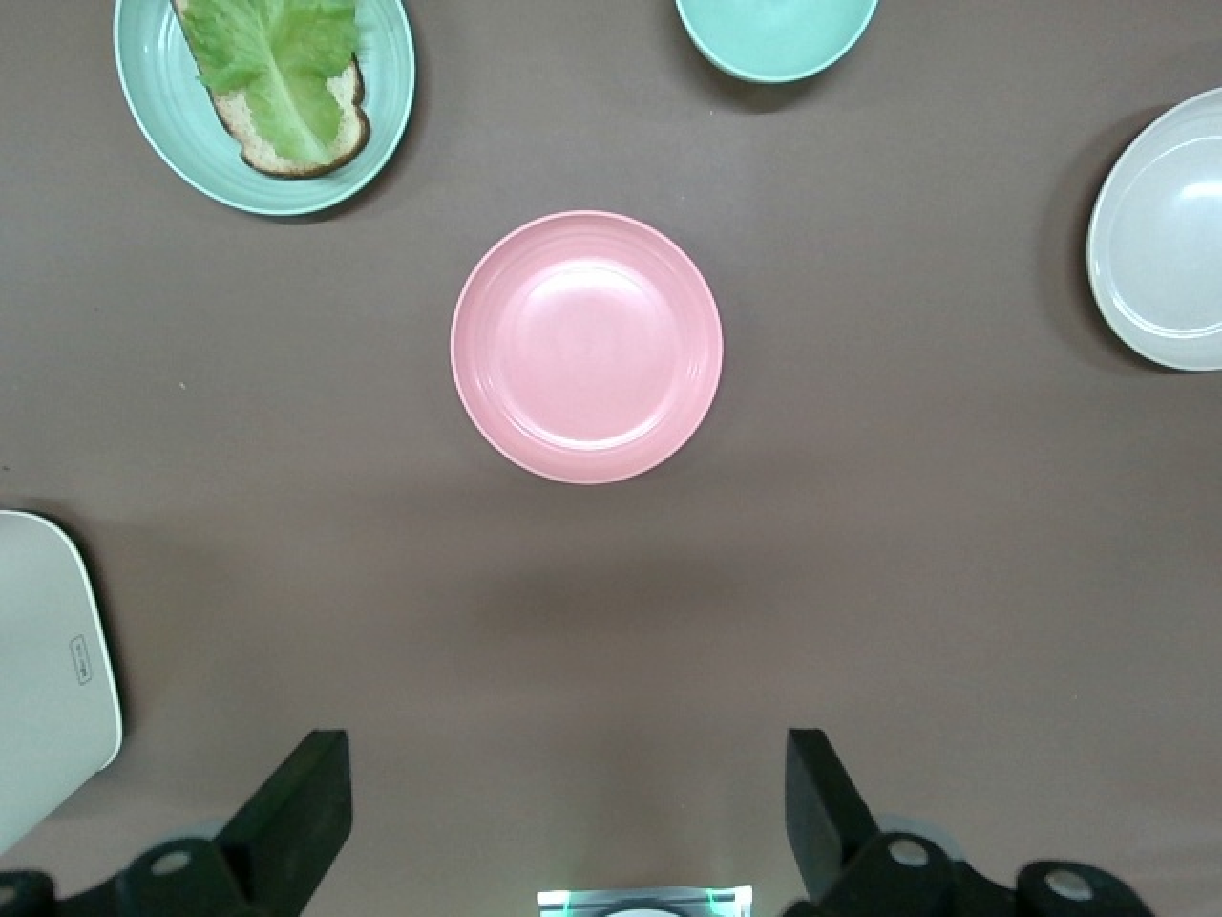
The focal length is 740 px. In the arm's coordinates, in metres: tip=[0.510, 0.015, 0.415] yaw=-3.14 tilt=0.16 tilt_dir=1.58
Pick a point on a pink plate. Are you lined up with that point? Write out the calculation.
Pink plate: pixel (587, 329)
Spot straight below the gripper: (602, 415)
Error right in the image ≈ -0.010 m
Error up in the image ≈ 0.064 m
Image right, in the arm's axes = (cos(yaw), sin(yaw)) = (cos(-3.14), sin(-3.14)) = (-1.000, -0.002)
Image up, in the arm's axes = (-sin(yaw), cos(yaw)) = (0.002, -1.000)
Move = error right * image right + error up * image up = -0.010 * (-1.000, -0.002) + 0.064 * (0.002, -1.000) = (0.010, -0.064) m
Goal = tip + move = (0.510, 0.015) + (0.010, -0.064) = (0.520, -0.049) m
Length of the move = sqrt(0.010^2 + (-0.064)^2) = 0.065 m
Lined up (within 0.02 m)? 0.065 >= 0.02, so no
